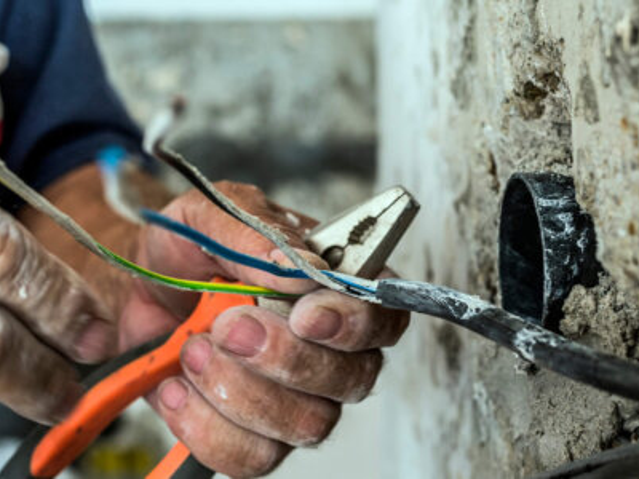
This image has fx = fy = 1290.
**Question:** How far back from the lens is the blue wire located at (206, 243)? A rough figure will do.
**Answer:** Around 51 cm.

**Question:** Say how far the blue wire located at (206, 243) is from the yellow wire located at (101, 248). A rough figure will do.
**Answer:** Roughly 4 cm.

**Question:** Looking at this photo, what's the depth of the yellow wire located at (101, 248)? A rough figure will do.
**Answer:** That's 50 cm.

